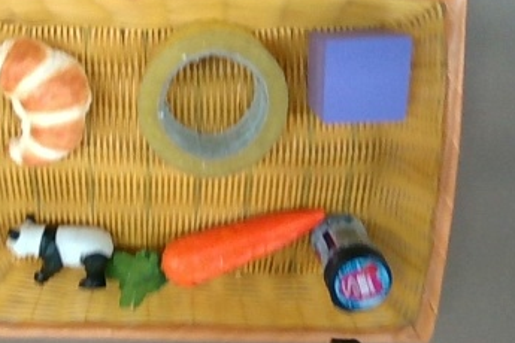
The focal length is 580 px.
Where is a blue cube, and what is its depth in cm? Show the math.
Pixel: (360, 72)
Opposite edges: (308, 77), (409, 77)
Apparent span = 409 - 308 = 101 px
Real span ≈ 7.2 cm
Distance from the camera = focal length × real span / apparent span = 580 × 7.2 / 101 = 41.3 cm
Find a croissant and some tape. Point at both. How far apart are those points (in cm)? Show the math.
Croissant: at (45, 84), depth ≈ 42.1 cm
Tape: at (200, 154), depth ≈ 44.0 cm
Offset in the image plane ≈ 12.4 cm
Depth offset = 44.0 - 42.1 = 1.9 cm
Distance = √(offset in the image plane² + depth offset²) = √(12.4² + 1.9²) = 12.5 cm
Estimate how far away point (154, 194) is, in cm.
49.7
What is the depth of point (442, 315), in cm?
53.5
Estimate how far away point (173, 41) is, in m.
0.416
